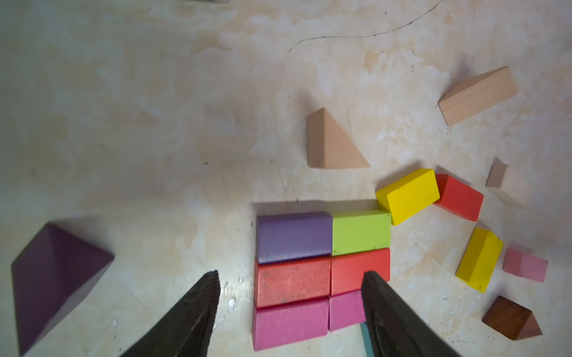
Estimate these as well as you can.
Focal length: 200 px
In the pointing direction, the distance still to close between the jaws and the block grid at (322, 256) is 6 centimeters.
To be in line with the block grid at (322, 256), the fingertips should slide 3 centimeters to the right.
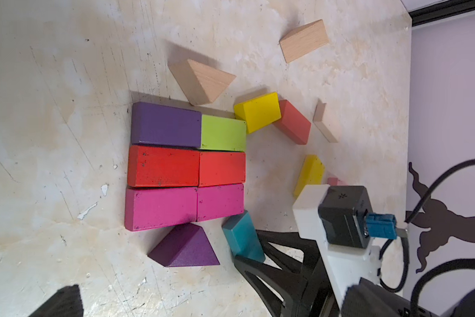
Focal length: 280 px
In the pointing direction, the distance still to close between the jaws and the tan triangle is 17 centimeters.
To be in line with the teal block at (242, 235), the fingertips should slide 4 centimeters to the right.
